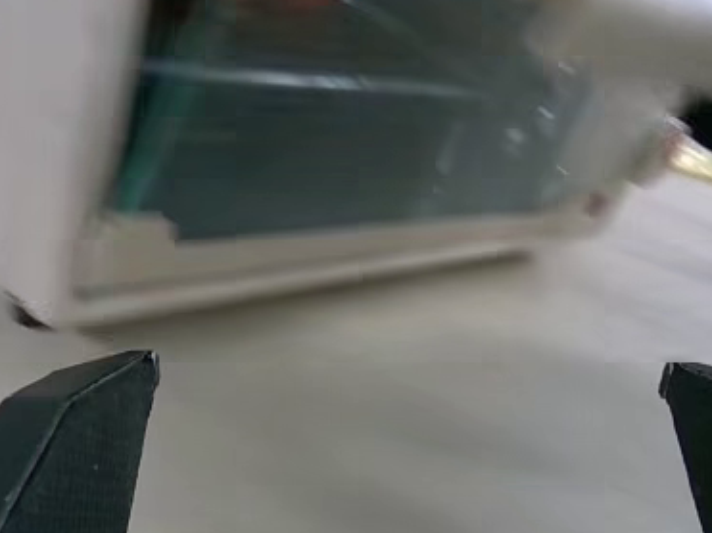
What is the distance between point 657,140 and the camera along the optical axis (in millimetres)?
404

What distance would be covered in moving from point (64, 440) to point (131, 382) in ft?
0.074

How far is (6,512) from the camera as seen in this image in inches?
2.37

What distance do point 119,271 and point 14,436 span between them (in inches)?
6.15

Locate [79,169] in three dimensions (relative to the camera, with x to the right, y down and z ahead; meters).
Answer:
(-0.071, -0.025, 0.196)

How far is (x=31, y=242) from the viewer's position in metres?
0.216

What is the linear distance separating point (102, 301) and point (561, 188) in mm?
236

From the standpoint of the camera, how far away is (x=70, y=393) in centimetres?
7.6

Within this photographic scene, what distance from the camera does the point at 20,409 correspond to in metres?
0.073

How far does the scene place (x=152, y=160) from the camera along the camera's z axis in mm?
208

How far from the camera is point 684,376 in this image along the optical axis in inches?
3.81

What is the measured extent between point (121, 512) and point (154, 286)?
15.0 centimetres

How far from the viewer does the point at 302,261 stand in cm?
27.0

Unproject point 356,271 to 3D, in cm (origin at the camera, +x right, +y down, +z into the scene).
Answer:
(0.0, 0.2, 29.8)

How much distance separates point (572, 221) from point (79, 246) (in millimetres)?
275

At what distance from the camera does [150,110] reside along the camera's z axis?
19.9 centimetres

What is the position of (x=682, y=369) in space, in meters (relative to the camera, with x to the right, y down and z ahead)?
(0.043, 0.014, 0.098)
